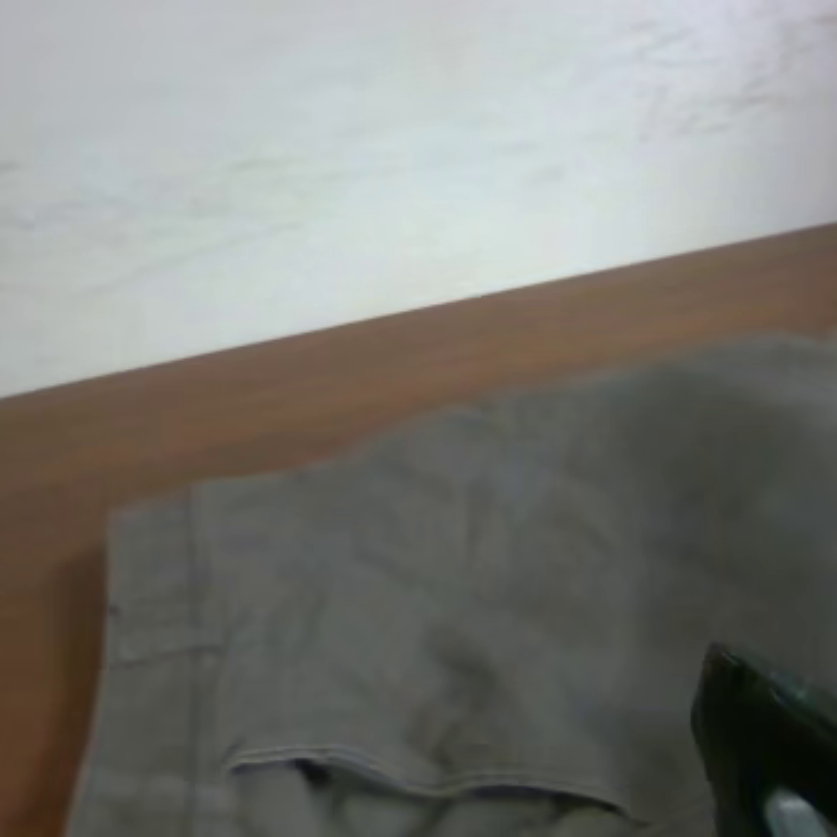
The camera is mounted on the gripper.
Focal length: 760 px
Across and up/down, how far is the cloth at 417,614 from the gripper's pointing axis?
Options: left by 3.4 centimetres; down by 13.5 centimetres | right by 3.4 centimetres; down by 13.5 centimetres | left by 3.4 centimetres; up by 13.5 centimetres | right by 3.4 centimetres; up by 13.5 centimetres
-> right by 3.4 centimetres; down by 13.5 centimetres
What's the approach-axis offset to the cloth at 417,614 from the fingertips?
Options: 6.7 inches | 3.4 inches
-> 6.7 inches
